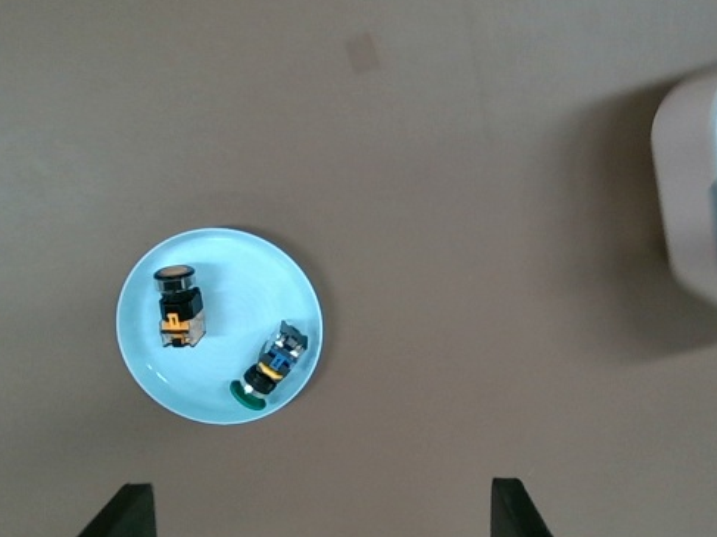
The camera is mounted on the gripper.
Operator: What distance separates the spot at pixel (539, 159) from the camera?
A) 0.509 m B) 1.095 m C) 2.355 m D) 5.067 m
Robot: A
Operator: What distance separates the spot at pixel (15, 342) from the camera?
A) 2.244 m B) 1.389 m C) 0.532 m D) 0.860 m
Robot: C
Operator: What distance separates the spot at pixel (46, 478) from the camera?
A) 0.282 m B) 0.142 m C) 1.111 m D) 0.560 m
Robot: D
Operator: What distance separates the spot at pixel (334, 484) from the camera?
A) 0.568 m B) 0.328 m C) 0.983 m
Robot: A
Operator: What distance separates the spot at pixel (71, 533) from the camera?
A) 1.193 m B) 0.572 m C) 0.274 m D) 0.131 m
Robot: B
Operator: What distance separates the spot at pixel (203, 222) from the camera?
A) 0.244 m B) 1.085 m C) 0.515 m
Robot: C
